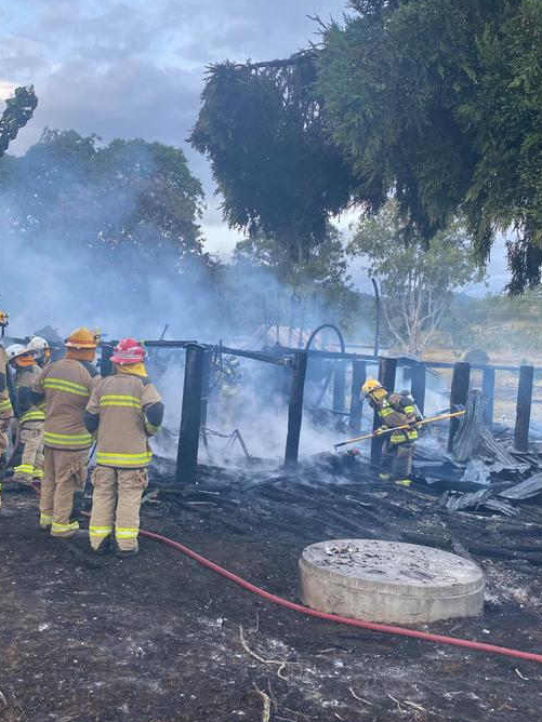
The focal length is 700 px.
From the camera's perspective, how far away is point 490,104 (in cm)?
554

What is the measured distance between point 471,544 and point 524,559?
1.90ft

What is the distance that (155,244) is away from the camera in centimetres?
2971

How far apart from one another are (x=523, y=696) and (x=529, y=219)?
11.4ft

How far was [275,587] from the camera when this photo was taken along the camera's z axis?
5.89 meters

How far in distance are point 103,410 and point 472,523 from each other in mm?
5063

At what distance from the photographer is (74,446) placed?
659cm

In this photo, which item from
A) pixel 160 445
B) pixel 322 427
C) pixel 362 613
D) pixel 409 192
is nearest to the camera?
pixel 362 613

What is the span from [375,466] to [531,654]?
25.7 ft

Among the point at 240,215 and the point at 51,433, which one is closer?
the point at 51,433

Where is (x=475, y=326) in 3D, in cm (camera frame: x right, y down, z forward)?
(1374, -230, 4757)

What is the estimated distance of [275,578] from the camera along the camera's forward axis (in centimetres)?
612

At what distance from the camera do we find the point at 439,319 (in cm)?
3565

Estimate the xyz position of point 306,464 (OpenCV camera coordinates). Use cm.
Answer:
(61, 178, 1209)

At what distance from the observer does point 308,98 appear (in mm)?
7953

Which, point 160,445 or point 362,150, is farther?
point 160,445

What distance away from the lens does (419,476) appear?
38.3ft

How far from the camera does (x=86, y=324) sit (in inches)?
1154

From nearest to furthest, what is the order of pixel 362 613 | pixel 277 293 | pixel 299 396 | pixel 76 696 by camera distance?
pixel 76 696
pixel 362 613
pixel 299 396
pixel 277 293

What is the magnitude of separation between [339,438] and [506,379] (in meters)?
31.9

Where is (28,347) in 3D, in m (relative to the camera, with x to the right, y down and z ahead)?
(-3.08, -0.17, 8.82)

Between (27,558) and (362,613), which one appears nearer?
(362,613)

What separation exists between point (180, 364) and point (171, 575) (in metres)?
13.4
